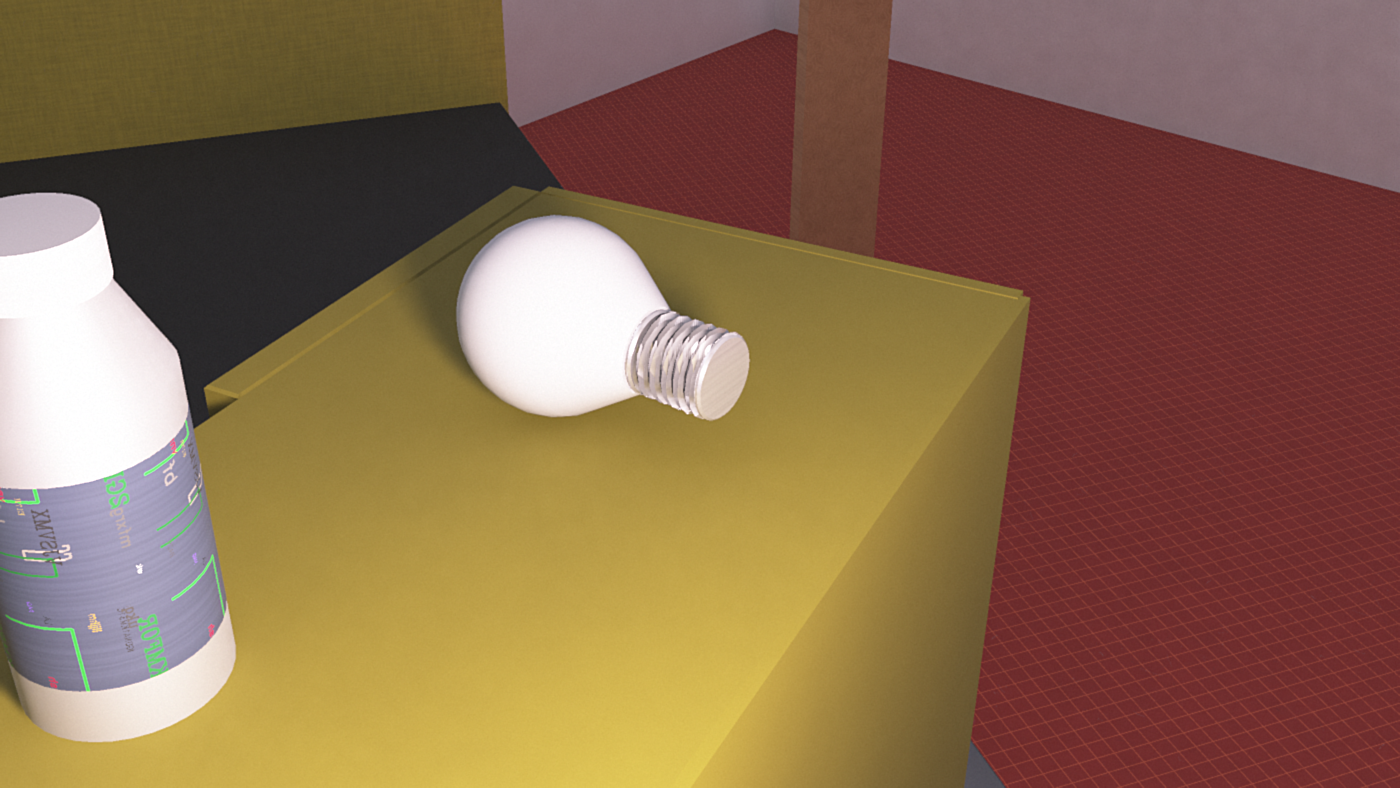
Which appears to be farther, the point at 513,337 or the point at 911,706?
the point at 911,706

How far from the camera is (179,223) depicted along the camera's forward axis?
170.7 cm

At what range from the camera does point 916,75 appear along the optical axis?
4.23 m

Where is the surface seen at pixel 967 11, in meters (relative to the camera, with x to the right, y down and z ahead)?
(0.725, -1.036, 4.125)

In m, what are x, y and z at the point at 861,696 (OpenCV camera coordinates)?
(0.047, 0.089, 0.447)

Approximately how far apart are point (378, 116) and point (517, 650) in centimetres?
172.0

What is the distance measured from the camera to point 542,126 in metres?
3.88

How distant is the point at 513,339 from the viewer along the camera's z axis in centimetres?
42.3

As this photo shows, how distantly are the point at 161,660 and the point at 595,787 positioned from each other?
0.327ft

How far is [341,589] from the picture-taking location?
386 mm

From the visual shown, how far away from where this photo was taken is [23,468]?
30.1 centimetres

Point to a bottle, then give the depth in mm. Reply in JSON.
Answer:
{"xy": [98, 493], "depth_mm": 309}

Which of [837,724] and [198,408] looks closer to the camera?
[837,724]

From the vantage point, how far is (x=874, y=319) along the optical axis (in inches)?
20.13

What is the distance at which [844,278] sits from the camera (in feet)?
1.76

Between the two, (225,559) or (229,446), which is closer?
(225,559)

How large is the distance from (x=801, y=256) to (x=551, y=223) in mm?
141

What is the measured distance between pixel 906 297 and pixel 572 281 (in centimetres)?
14.9
